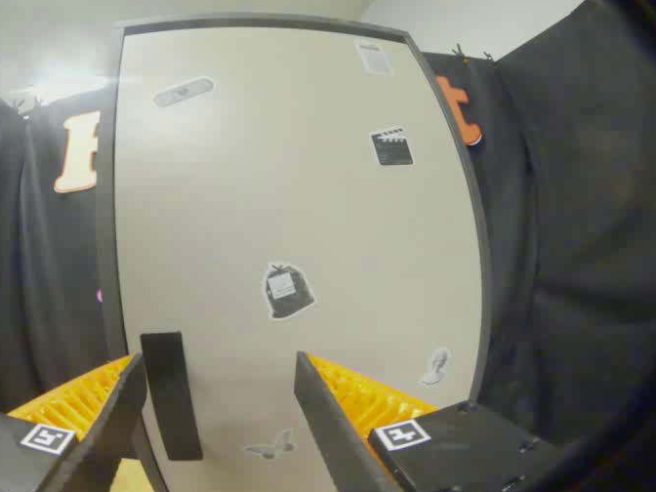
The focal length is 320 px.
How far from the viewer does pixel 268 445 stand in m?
0.21

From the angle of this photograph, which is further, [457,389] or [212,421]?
[457,389]

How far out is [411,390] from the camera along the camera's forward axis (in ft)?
0.86

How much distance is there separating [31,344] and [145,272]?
82.7 centimetres

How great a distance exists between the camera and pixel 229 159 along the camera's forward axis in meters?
0.22

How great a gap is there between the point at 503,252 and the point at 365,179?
0.77 metres

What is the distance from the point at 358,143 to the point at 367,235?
9.1cm

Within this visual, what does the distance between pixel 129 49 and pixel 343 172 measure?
242mm

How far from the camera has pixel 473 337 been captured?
29.1cm

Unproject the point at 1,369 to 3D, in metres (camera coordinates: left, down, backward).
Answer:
(0.774, 0.401, -0.426)

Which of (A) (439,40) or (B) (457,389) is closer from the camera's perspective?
(B) (457,389)

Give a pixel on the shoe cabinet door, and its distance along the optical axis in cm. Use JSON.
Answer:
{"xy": [300, 257], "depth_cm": 23.3}

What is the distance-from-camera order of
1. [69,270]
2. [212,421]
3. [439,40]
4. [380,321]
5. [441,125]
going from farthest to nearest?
1. [439,40]
2. [69,270]
3. [441,125]
4. [380,321]
5. [212,421]

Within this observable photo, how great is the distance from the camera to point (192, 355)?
0.20 meters

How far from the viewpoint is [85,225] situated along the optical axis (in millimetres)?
644

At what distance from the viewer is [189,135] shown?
0.701 ft

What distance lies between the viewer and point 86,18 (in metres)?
0.98

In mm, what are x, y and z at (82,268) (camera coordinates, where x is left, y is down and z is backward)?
(603, 77, -627)

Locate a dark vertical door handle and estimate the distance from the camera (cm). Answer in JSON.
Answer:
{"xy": [171, 394], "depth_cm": 18.6}
